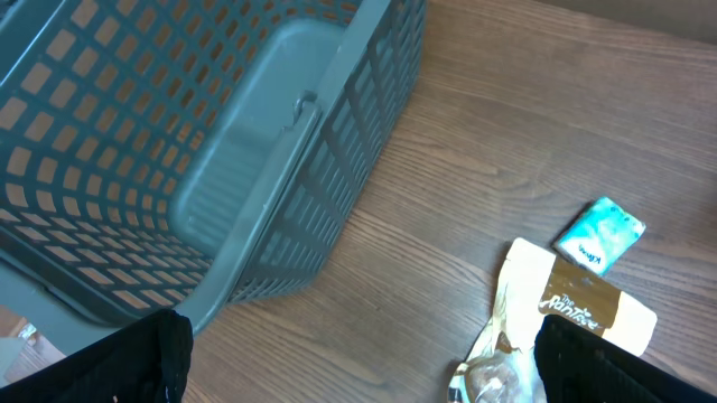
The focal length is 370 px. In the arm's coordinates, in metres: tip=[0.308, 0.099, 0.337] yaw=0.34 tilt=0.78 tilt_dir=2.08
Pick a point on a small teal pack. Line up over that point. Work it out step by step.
Small teal pack: pixel (606, 230)
Spot straight below the gripper: (407, 321)
Gap right in the image ≈ 0.211 m
Gap up in the image ≈ 0.093 m
Image right, in the arm's axes = (cos(yaw), sin(yaw)) = (cos(0.34), sin(0.34)) = (0.943, 0.333)
Image up, in the arm's axes = (-sin(yaw), cos(yaw)) = (-0.333, 0.943)
Move = gap right × image right + gap up × image up = 0.211 × (0.943, 0.333) + 0.093 × (-0.333, 0.943) = (0.168, 0.158) m
Target = tip + move = (0.308, 0.099) + (0.168, 0.158) = (0.476, 0.257) m
Length of the move = √(0.168² + 0.158²) = 0.231 m
Lined up before the move (within 0.02 m)? 0.231 ≥ 0.02, so no
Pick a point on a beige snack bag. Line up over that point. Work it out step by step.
Beige snack bag: pixel (546, 287)
Spot straight below the gripper: (407, 321)
Gap right in the image ≈ 0.139 m
Gap up in the image ≈ 0.034 m
Image right, in the arm's axes = (cos(yaw), sin(yaw)) = (cos(0.34), sin(0.34)) = (0.943, 0.333)
Image up, in the arm's axes = (-sin(yaw), cos(yaw)) = (-0.333, 0.943)
Move = gap right × image right + gap up × image up = 0.139 × (0.943, 0.333) + 0.034 × (-0.333, 0.943) = (0.120, 0.078) m
Target = tip + move = (0.308, 0.099) + (0.120, 0.078) = (0.428, 0.177) m
Length of the move = √(0.120² + 0.078²) = 0.143 m
Lined up before the move (within 0.02 m)? 0.143 ≥ 0.02, so no
